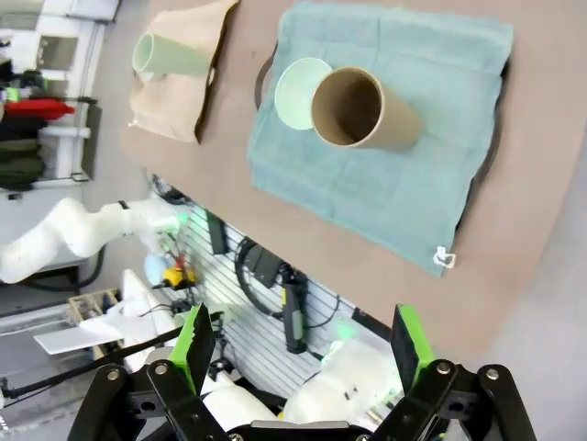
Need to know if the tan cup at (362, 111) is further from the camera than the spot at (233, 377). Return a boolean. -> false
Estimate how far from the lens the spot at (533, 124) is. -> 334 mm
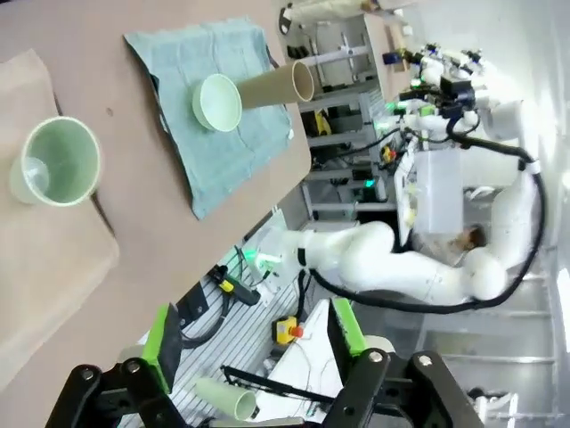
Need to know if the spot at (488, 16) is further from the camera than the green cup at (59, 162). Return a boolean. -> true
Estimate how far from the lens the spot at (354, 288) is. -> 789 mm
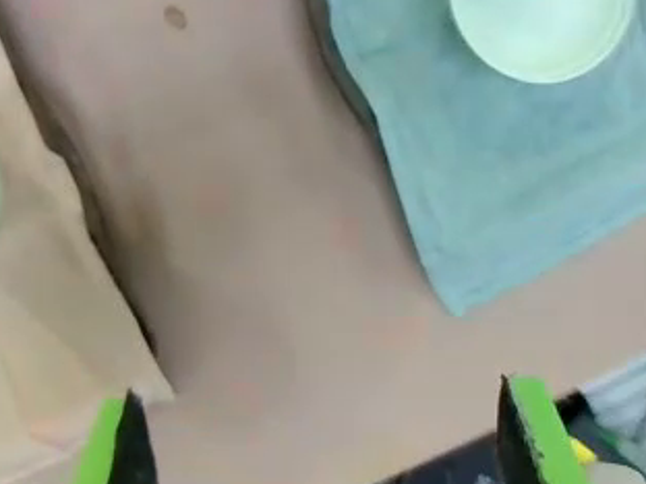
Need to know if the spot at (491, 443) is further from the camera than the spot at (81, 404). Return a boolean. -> true
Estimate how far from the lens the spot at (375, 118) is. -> 433 mm
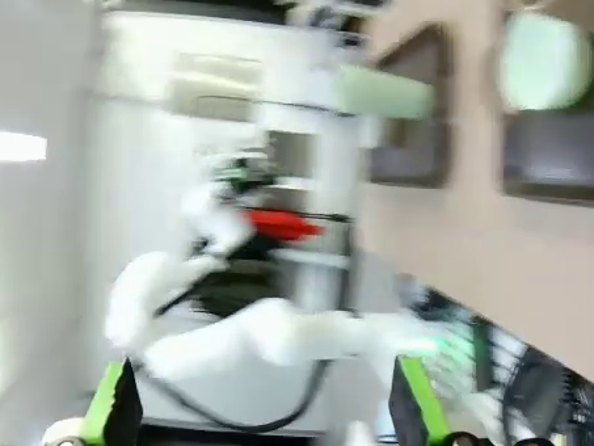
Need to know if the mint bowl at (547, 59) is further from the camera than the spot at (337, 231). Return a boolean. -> false
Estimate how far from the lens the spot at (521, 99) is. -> 444 mm
